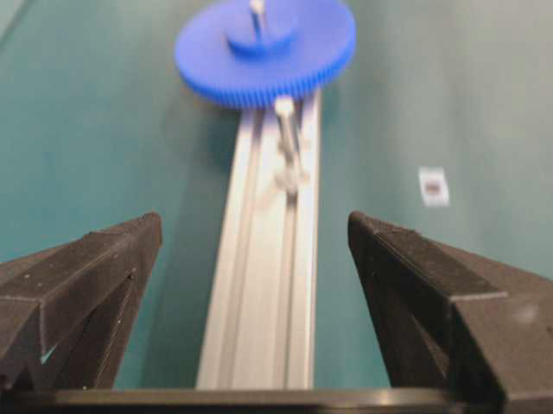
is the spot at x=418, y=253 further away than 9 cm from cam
yes
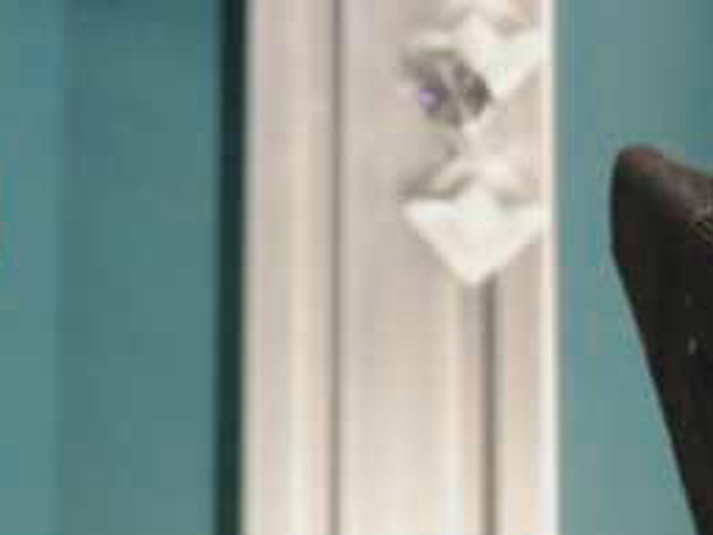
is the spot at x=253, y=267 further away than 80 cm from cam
no
